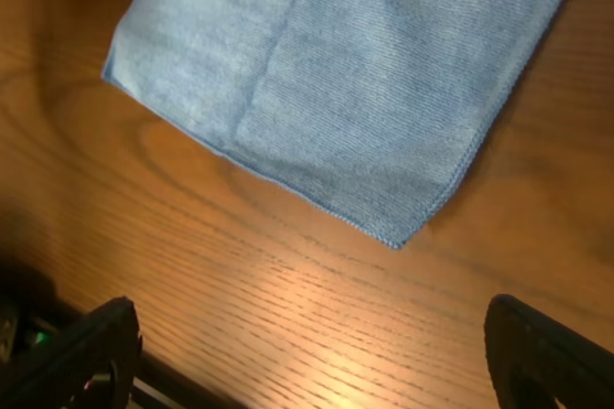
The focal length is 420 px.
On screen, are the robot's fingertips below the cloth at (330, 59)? Yes.
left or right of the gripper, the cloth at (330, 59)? Right.
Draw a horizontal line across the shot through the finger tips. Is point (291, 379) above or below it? Below.
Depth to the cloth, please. 26.4 centimeters.
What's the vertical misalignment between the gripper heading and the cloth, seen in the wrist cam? Up: 3.0 centimeters.
